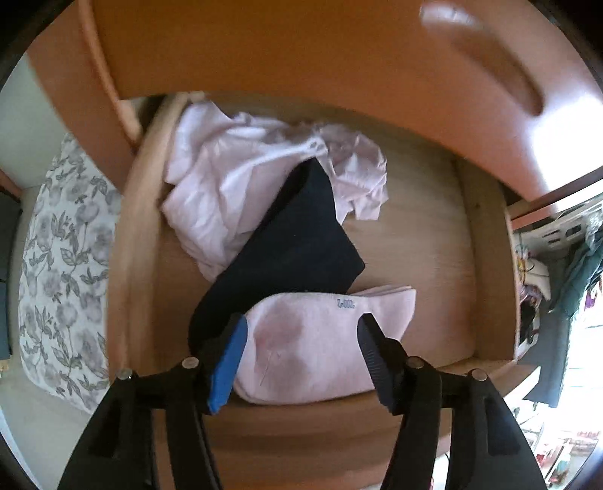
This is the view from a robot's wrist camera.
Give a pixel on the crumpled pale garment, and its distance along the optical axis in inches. [245, 169], 5.5 inches
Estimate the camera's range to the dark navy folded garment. 5.9 inches
